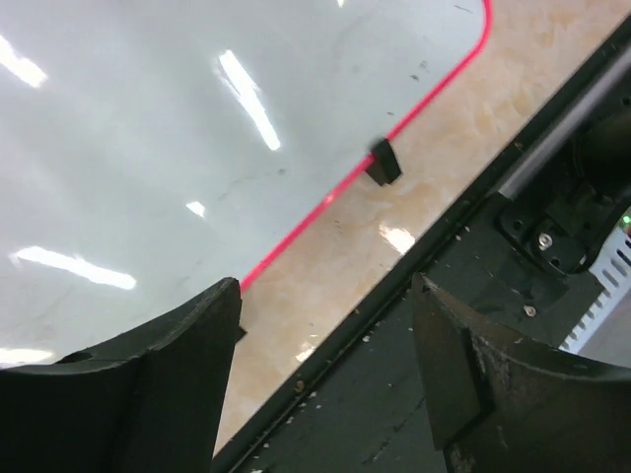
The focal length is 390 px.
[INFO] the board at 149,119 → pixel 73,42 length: 7.5 cm
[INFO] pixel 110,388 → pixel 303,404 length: 22.6 cm
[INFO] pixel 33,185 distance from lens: 26.0 cm
